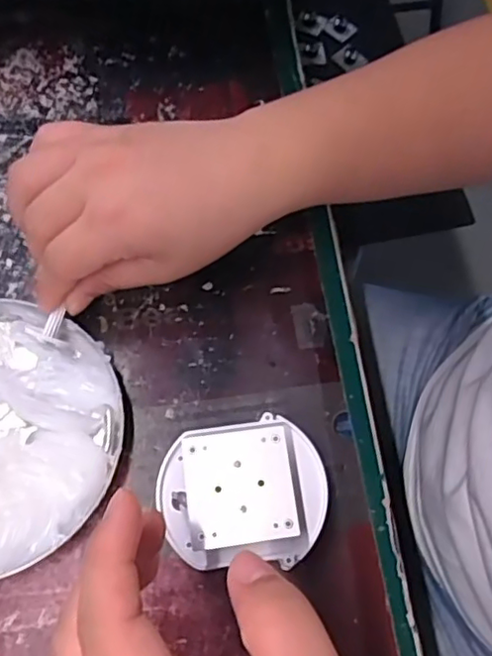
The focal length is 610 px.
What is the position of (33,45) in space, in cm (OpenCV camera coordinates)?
(-12.9, -17.2, 38.7)

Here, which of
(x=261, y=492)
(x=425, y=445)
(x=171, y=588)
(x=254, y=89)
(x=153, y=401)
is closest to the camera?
(x=261, y=492)

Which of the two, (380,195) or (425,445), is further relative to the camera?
(425,445)

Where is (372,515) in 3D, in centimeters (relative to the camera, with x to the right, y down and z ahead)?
(5.9, 8.8, 27.7)

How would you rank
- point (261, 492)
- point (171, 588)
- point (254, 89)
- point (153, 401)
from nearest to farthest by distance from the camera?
point (261, 492) → point (171, 588) → point (153, 401) → point (254, 89)

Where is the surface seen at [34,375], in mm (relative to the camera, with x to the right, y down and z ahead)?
(-102, 24, 297)

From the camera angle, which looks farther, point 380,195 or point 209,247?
point 380,195

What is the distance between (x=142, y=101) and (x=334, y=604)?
0.965 feet

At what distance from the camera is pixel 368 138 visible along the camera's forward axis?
0.986ft

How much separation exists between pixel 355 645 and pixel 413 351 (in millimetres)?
285

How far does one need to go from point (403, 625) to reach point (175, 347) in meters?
0.167

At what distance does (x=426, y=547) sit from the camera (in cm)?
42.4

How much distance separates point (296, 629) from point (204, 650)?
110 millimetres

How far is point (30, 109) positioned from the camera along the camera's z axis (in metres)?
0.366

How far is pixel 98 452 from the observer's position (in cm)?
27.7

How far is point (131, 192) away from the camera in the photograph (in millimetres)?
250

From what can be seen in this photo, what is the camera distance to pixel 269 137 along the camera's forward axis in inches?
11.02

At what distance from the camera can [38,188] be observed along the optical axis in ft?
0.870

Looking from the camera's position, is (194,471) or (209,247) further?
(209,247)

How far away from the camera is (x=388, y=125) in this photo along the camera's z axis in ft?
0.996

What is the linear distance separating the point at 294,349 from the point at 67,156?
0.137 meters

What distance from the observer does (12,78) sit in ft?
1.228

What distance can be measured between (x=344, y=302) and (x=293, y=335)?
1.32 inches
